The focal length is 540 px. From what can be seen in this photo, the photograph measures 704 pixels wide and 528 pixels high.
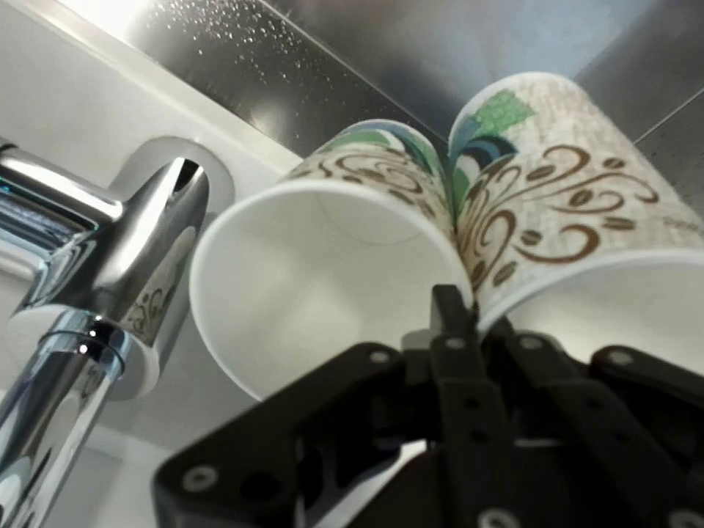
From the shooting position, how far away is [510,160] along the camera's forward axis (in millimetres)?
173

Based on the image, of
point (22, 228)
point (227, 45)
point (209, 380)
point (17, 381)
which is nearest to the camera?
point (17, 381)

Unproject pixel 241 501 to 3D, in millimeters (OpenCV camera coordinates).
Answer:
(-17, 38, 85)

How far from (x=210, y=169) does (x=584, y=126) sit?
0.164 m

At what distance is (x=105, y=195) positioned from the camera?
21.3cm

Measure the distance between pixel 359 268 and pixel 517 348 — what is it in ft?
0.338

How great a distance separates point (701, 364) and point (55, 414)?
0.199 metres

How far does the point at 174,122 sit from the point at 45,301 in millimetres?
106

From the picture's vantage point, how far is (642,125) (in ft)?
1.373

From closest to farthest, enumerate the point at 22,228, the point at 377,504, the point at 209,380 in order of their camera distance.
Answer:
1. the point at 377,504
2. the point at 22,228
3. the point at 209,380

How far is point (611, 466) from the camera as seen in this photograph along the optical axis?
0.262 feet

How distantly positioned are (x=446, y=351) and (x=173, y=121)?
0.595 feet

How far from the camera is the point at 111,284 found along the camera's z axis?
0.626 ft

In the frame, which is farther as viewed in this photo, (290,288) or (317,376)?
(290,288)

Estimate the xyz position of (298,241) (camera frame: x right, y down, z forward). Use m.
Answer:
(-0.020, -0.009, 0.206)

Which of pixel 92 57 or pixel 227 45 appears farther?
pixel 227 45

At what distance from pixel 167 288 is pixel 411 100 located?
272mm

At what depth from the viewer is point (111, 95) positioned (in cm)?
24.0

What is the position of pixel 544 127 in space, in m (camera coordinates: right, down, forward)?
(0.064, -0.046, 0.179)

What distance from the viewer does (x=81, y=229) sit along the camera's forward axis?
198mm

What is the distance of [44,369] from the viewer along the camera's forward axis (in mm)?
171

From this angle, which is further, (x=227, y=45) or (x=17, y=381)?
(x=227, y=45)

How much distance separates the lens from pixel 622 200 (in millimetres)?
140
